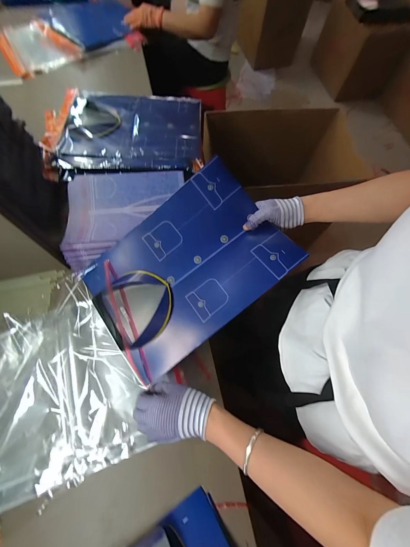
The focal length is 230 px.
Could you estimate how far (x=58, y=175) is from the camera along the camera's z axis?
657mm

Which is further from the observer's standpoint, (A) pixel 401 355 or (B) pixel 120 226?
(B) pixel 120 226

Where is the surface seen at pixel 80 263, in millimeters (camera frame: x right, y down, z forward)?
(-296, -25, 557)

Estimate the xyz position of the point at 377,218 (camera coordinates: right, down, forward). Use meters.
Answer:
(0.298, -0.094, 0.403)

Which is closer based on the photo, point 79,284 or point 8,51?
point 79,284

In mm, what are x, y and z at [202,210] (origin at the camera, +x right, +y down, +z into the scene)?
(-5, -131, 485)

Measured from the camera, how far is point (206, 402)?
1.215 ft

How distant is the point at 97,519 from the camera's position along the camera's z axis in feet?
1.332

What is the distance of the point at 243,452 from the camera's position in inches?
12.65

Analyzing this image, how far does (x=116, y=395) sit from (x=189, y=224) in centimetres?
39.2

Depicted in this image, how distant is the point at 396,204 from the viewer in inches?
14.84

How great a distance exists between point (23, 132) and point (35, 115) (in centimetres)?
63.7

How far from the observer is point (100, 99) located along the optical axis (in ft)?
2.523

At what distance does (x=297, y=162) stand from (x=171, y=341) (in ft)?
3.958

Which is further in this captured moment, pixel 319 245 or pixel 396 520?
pixel 319 245

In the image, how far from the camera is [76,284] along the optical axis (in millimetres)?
518

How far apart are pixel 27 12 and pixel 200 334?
183.0 centimetres

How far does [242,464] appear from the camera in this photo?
12.51 inches

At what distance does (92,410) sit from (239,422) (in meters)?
0.289

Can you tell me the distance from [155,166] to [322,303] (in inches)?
22.35

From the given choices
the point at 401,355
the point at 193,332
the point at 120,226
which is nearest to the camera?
the point at 401,355

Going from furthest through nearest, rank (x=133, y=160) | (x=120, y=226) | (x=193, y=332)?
1. (x=133, y=160)
2. (x=120, y=226)
3. (x=193, y=332)

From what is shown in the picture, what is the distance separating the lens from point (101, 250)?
54.4 cm
